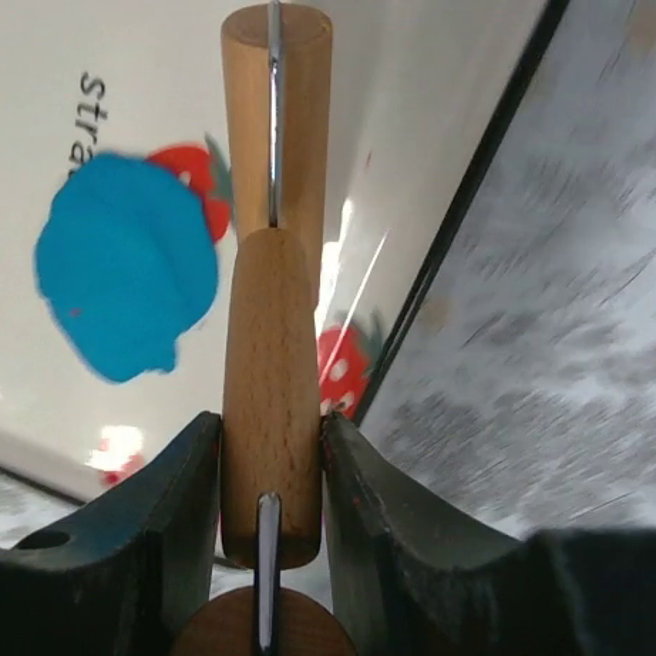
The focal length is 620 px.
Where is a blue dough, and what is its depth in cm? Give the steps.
Location: (124, 249)
Endpoints: (47, 221), (204, 315)
Size in the image = √((204 − 47)² + (315 − 221)²) = 183 px
Actual size ≈ 8.8 cm
Depth = focal length × actual size ÷ size in the image = 620 × 8.8 ÷ 183 = 29.8 cm
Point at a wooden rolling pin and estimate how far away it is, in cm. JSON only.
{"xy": [271, 387], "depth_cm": 13.8}
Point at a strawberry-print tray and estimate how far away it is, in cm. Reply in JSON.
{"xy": [44, 313], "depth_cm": 32.1}
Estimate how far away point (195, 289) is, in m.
0.295
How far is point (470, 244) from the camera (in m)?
0.260
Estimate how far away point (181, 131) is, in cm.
26.3
